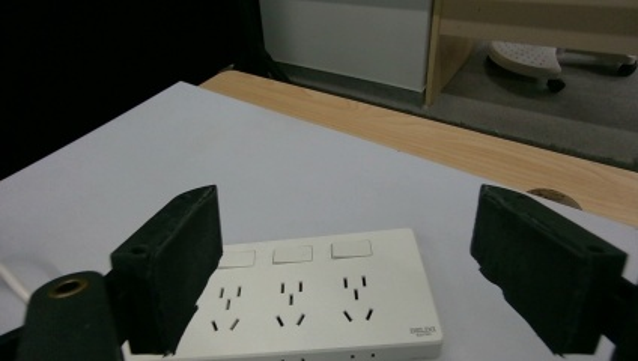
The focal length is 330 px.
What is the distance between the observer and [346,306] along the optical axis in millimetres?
211

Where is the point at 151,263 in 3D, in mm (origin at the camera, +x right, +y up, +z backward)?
(-32, -16, -63)

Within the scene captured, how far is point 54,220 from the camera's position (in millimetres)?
344

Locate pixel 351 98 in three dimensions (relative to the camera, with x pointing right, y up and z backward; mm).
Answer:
(163, 404, -1617)

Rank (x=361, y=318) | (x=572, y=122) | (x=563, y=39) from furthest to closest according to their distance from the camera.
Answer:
(x=572, y=122) → (x=563, y=39) → (x=361, y=318)

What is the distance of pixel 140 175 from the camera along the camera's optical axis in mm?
381

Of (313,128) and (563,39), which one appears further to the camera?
(563,39)

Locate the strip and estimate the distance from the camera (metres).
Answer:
(324, 301), 0.215 metres

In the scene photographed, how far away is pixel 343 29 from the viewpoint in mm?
1462

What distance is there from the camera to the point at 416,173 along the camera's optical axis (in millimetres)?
323

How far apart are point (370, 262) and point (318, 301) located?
0.151 feet

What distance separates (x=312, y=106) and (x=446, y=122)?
1.10 m

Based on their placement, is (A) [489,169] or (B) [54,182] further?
(B) [54,182]

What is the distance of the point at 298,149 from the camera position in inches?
14.81

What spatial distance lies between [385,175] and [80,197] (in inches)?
13.33

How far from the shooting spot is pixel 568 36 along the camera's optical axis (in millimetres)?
1046

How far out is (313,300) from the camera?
0.22 metres

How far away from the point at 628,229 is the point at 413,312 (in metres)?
0.19
